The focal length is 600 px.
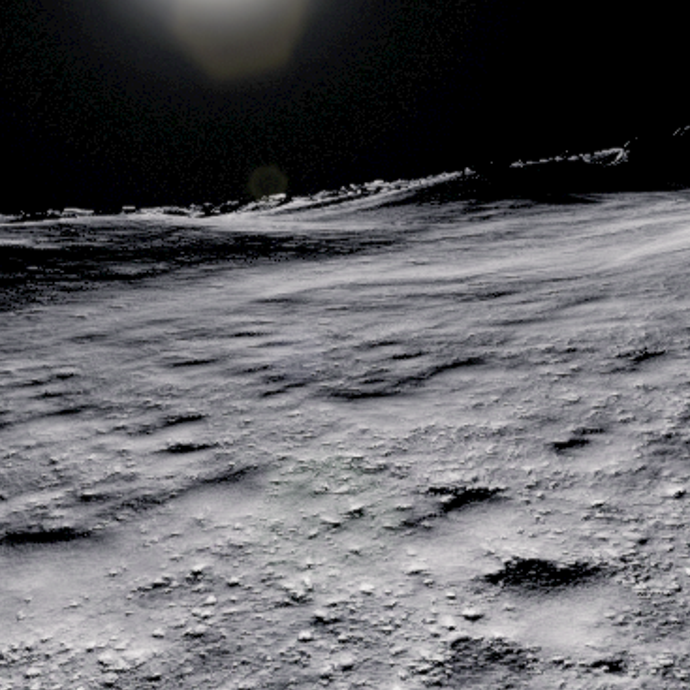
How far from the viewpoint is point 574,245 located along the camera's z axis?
19185 millimetres

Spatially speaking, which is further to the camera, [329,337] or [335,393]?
[329,337]

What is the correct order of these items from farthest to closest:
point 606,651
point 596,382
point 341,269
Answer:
point 341,269 > point 596,382 > point 606,651

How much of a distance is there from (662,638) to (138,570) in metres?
3.26

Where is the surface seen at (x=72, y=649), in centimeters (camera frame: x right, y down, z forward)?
(-164, 179, 373)

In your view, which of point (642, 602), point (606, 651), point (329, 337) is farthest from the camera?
point (329, 337)

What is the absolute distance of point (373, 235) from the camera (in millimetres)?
26668

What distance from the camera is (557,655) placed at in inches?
134

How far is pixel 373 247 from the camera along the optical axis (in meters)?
24.0

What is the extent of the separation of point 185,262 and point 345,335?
13263 mm

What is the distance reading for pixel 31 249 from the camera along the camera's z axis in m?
24.9

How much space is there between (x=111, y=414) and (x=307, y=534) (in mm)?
4708

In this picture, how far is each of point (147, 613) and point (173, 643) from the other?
15.5 inches

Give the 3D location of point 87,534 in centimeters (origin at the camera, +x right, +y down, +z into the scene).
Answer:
(-217, 156, 510)

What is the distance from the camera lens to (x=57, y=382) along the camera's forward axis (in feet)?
33.8

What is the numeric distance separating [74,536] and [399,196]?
39.6 meters

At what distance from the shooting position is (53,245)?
84.7 feet

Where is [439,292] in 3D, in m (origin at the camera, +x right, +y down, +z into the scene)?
(2.21, -1.34, 14.78)

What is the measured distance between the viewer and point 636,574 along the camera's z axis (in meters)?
3.98

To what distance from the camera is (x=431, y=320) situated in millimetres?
11983

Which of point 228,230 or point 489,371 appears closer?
point 489,371

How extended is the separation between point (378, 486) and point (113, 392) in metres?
5.68

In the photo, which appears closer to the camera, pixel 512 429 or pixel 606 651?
pixel 606 651
